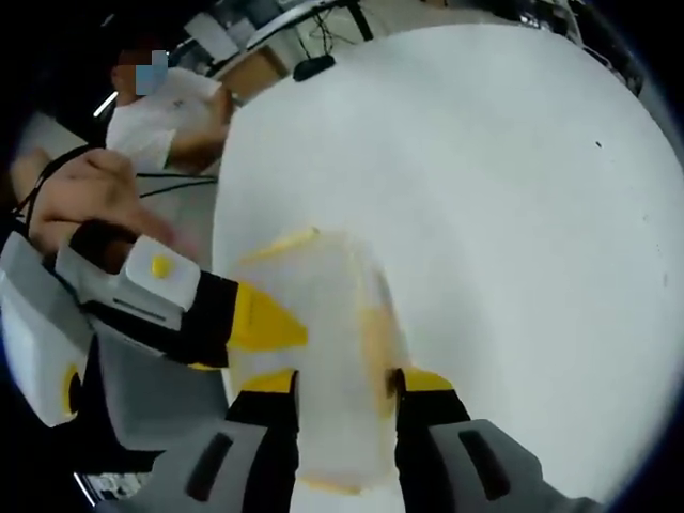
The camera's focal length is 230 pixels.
Operator: How far from the camera would you say pixel (182, 221) is? Reply in plain English.
Robot: It's about 11.6 inches away.
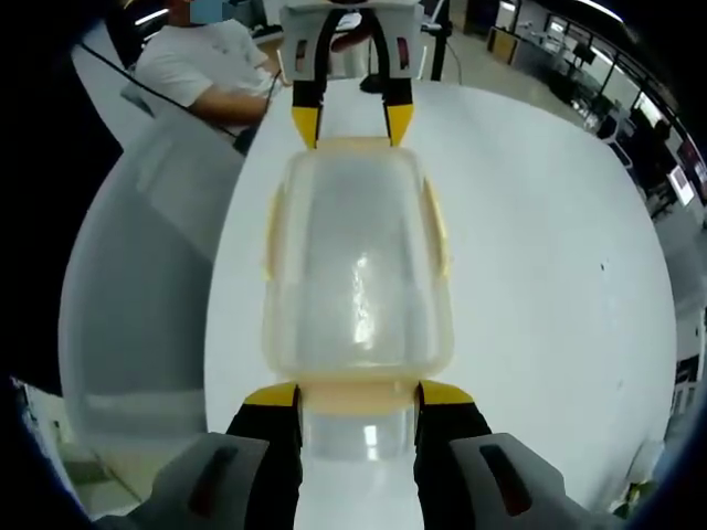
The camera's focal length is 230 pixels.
Operator: How far from the camera would you say the end latch at pixel (359, 395) is? Reply in plain English.
Robot: It's about 4.4 inches away.
